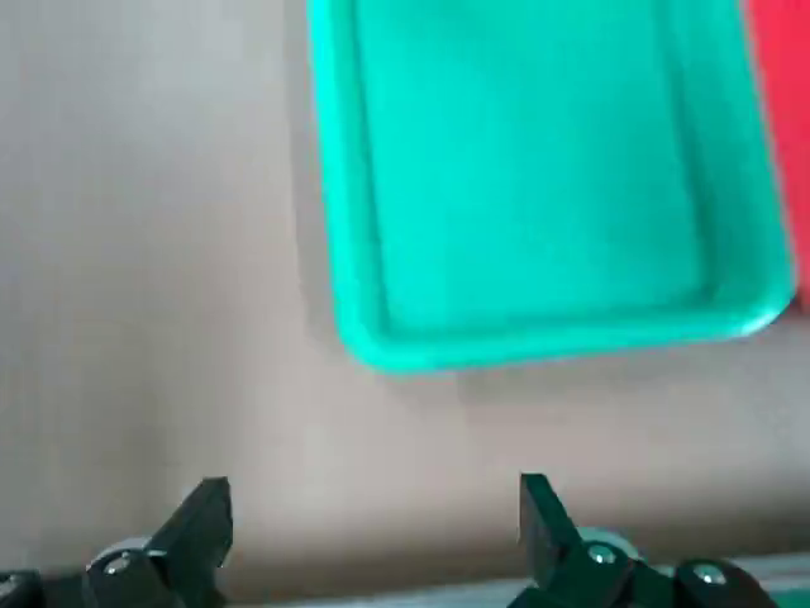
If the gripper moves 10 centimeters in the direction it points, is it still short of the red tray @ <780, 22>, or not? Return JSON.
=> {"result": true}
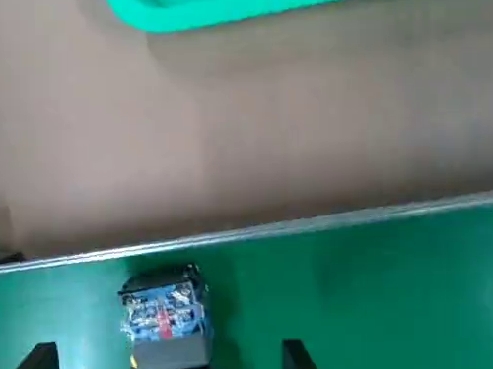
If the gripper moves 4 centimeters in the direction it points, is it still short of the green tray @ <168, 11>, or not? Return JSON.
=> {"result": true}
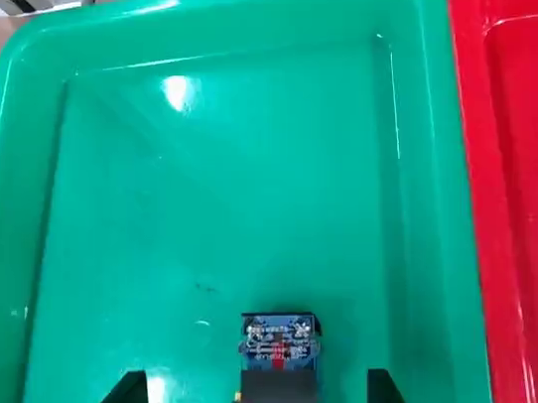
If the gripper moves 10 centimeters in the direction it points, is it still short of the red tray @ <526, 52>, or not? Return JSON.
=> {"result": false}
